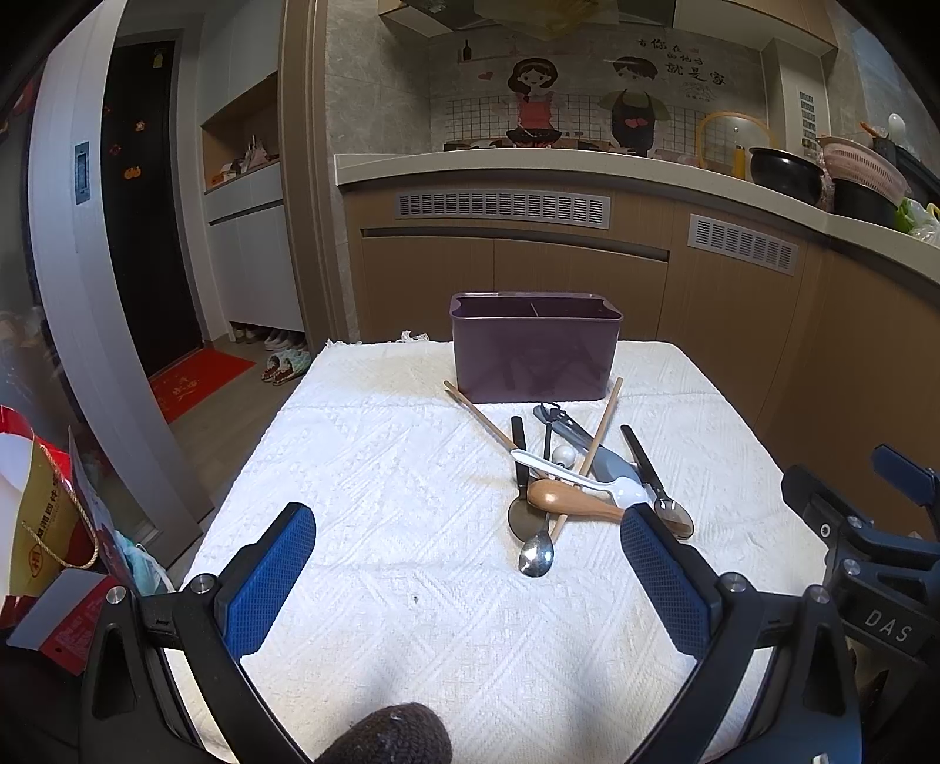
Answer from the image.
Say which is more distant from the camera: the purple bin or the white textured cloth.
The purple bin sits farther back.
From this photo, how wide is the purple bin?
0.178 m wide.
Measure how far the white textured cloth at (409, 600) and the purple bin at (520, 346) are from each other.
Close to 0.266 m.
